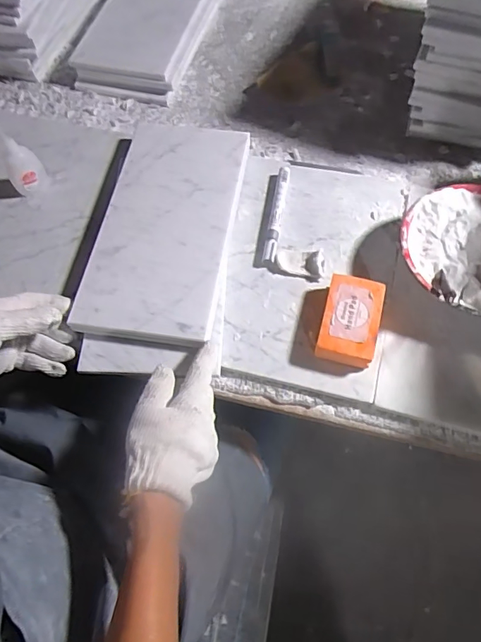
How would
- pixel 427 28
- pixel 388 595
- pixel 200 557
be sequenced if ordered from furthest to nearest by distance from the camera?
pixel 388 595 > pixel 427 28 > pixel 200 557

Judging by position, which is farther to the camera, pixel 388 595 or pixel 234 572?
pixel 388 595

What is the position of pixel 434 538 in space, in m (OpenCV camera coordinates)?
(0.473, 0.530, 1.109)

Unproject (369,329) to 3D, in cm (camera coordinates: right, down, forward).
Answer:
(13.4, 0.9, 47.4)

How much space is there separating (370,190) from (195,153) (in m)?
0.235

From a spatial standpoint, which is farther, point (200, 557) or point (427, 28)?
point (427, 28)

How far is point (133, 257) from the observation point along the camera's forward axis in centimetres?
52.7

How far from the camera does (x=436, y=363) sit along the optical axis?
1.610ft

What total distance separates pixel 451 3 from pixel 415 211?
0.227 m

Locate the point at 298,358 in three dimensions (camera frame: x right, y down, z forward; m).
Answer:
(0.063, 0.040, 0.494)

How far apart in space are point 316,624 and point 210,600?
79.9 cm

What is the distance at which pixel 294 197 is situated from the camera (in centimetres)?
59.7

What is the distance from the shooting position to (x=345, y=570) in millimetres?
1138

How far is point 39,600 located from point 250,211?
1.513 feet

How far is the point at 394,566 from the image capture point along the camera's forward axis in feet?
3.659

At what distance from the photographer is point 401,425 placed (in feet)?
1.557

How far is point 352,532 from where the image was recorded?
1162mm

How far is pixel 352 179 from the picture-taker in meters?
0.613

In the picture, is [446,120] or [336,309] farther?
[446,120]

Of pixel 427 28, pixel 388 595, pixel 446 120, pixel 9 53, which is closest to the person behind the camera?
pixel 427 28

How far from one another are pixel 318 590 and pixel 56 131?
1156mm

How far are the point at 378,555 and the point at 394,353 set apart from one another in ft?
2.811

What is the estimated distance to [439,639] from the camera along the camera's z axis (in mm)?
1037
